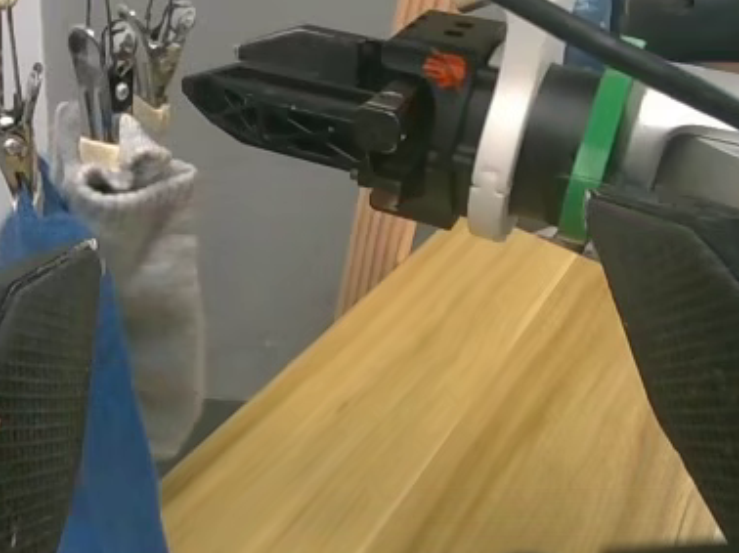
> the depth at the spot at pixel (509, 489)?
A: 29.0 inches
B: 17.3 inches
B
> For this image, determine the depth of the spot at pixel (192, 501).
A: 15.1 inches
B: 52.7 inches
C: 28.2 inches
A
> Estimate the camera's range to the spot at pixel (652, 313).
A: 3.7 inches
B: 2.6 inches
A
